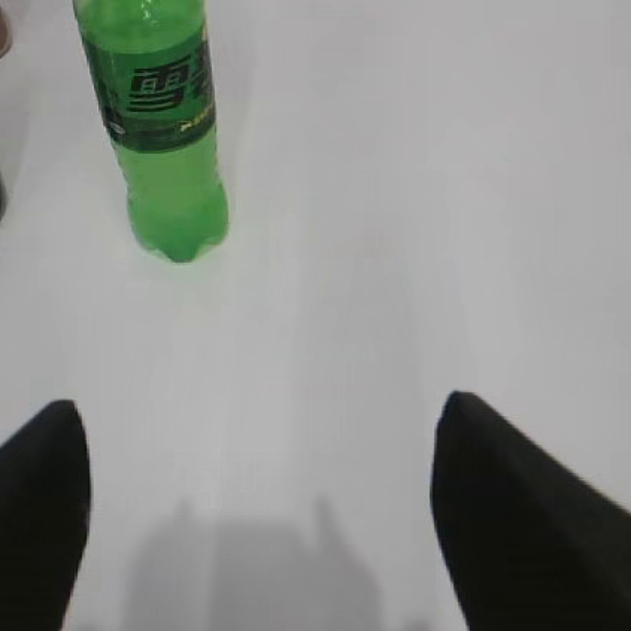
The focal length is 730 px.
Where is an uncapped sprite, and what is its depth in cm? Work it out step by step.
Pixel: (157, 114)
Edges: (104, 120), (215, 107)
Apparent size = sqrt((215 - 104)^2 + (120 - 107)^2) = 112 px
Real size ≈ 5.5 cm
Distance from the camera = focal length * real size / apparent size = 730 * 5.5 / 112 = 35.8 cm
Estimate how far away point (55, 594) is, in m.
0.104
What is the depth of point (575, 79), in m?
0.521
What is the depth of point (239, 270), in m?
0.430
